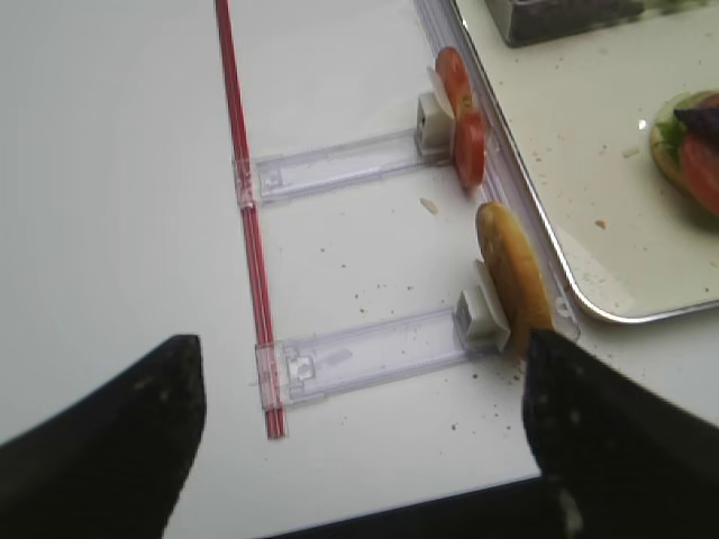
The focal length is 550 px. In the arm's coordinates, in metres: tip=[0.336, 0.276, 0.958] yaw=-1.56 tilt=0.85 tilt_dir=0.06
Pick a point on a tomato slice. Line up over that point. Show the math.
Tomato slice: at (451, 70)
Spot straight below the gripper: (380, 466)
Error right in the image: about 0.051 m
Error up in the image: about 0.227 m
Image right, in the arm's axes = (cos(yaw), sin(yaw)) = (cos(-1.56), sin(-1.56)) = (0.011, -1.000)
Image up, in the arm's axes = (-sin(yaw), cos(yaw)) = (1.000, 0.011)
Move = error right * image right + error up * image up = 0.051 * (0.011, -1.000) + 0.227 * (1.000, 0.011) = (0.228, -0.049) m
New position = tip + move = (0.336, 0.276) + (0.228, -0.049) = (0.564, 0.227) m
Distance to move = sqrt(0.228^2 + (-0.049)^2) = 0.233 m
Already lined up (within 0.02 m)? 0.233 >= 0.02, so no
